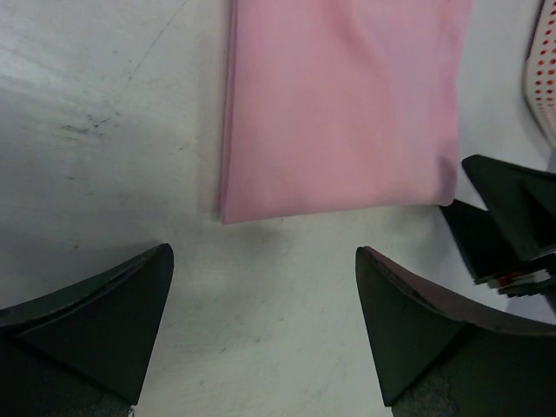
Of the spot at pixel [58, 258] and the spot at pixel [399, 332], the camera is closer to the spot at pixel [399, 332].
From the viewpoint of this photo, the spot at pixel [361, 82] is twenty centimetres away.
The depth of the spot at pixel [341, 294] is twenty-five centimetres.
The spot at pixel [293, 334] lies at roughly twenty-three centimetres from the camera.
